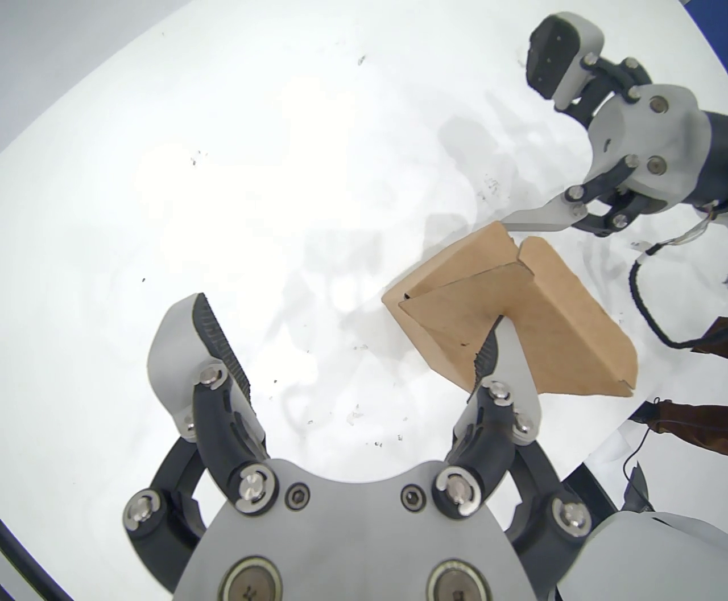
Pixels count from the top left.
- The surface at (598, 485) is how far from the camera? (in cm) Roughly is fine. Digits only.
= 61
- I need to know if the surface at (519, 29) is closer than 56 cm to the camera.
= yes
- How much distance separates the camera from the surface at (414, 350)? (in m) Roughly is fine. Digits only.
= 0.25
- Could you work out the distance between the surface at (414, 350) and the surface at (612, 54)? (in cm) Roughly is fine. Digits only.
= 39
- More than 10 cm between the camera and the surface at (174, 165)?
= yes
